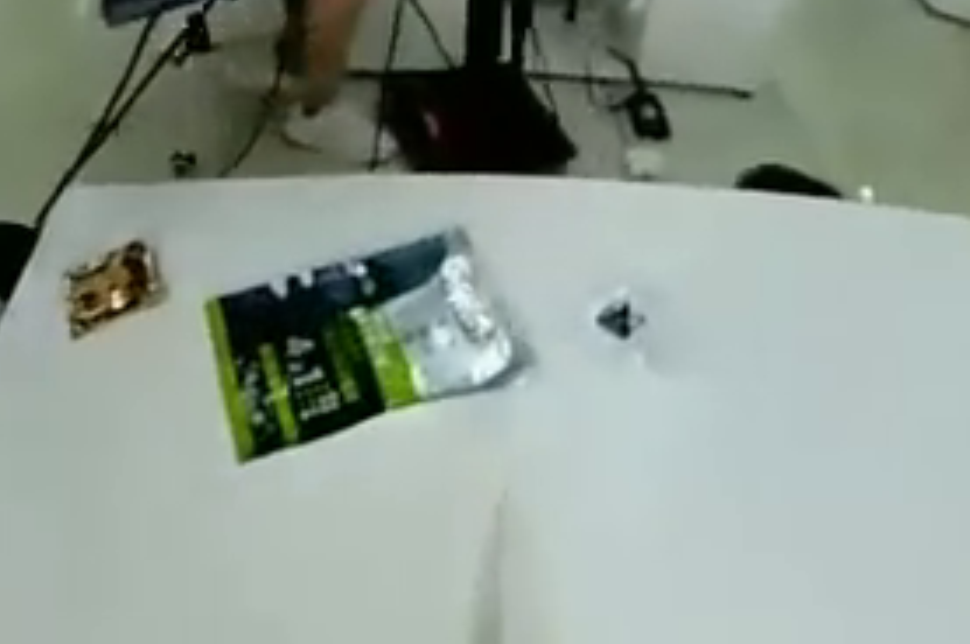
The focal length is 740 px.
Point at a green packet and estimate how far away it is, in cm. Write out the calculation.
Pixel: (327, 348)
Edge pixels: (222, 383), (486, 301)
Span in pixels = √((486 − 222)² + (383 − 301)²) = 276 px
Actual span ≈ 14.9 cm
Distance = focal length × actual span / span in pixels = 740 × 14.9 / 276 = 39.9 cm
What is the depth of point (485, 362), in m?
0.381
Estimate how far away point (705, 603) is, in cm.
31.3
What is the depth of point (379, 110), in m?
1.675
